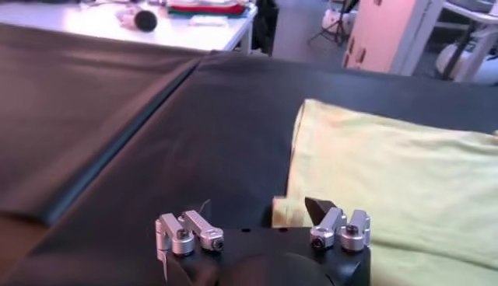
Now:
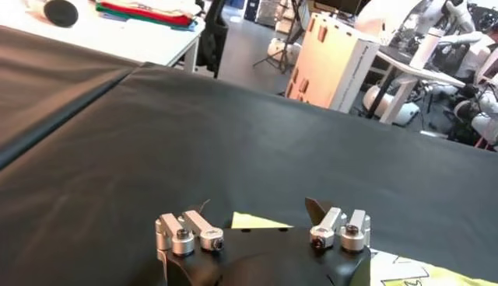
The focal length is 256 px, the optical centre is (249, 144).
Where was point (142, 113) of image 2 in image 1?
[215, 90]
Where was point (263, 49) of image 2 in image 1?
[317, 23]
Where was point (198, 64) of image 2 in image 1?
[252, 47]
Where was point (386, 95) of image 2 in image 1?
[465, 53]
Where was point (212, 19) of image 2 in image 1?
[262, 3]
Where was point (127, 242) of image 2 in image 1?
[219, 171]
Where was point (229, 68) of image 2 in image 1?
[284, 47]
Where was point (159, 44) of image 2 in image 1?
[220, 34]
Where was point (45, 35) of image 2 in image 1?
[137, 40]
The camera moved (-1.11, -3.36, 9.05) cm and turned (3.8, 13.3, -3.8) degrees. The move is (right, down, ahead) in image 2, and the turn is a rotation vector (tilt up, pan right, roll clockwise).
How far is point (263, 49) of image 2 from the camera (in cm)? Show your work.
Match in image 1: (317, 23)
Lens distortion: small
Corrected for the turn = (317, 23) rotated by (-3.8, -13.3, 3.8) degrees = (262, 50)
Disparity in x = 262 − 263 = -1 px, too small to triangulate
Depth by eye ≈ 402.4 cm
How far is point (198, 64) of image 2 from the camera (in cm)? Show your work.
Match in image 1: (252, 47)
Lens distortion: small
Corrected for the turn = (252, 47) rotated by (-3.8, -13.3, 3.8) degrees = (198, 63)
Disparity in y = 63 − 64 = -1 px, too small to triangulate
Depth by eye ≈ 174.4 cm
